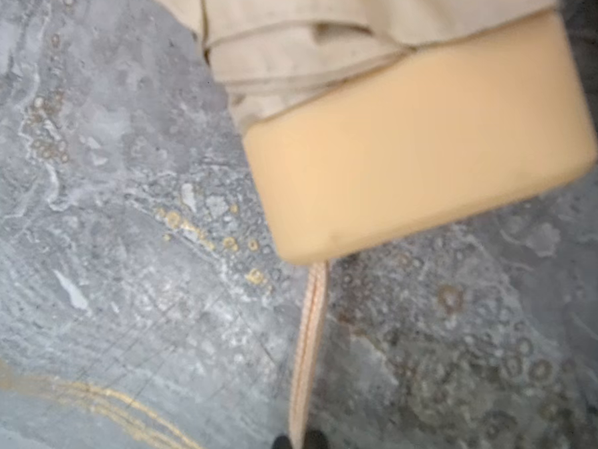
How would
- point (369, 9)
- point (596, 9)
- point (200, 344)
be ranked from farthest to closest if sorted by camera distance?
point (200, 344) → point (596, 9) → point (369, 9)

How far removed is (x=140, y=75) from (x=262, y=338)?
6.4 cm

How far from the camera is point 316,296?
0.317 feet

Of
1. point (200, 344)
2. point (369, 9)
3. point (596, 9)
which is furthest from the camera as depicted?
point (200, 344)

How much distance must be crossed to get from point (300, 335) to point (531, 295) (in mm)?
48

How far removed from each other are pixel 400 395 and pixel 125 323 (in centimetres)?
6.6

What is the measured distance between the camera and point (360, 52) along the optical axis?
0.062 metres

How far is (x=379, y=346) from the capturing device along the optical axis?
96mm

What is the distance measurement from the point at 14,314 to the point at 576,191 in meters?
0.134

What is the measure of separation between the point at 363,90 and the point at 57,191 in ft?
0.281

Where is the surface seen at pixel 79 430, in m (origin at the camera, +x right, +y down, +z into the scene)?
(-0.055, 0.048, 0.115)

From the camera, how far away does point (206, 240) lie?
10.4 centimetres

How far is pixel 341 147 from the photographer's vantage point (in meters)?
0.066

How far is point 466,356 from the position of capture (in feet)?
0.303

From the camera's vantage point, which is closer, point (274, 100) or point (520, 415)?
point (274, 100)

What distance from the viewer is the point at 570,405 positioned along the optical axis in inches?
3.49

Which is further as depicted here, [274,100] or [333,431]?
[333,431]

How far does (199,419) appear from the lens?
0.351 feet

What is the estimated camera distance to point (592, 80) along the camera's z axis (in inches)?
3.33

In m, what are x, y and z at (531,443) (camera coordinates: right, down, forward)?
(0.047, 0.040, 0.090)

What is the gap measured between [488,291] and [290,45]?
6.1cm

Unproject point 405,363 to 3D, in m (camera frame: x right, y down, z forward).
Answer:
(0.022, 0.027, 0.095)

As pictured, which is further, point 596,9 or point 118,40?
point 118,40
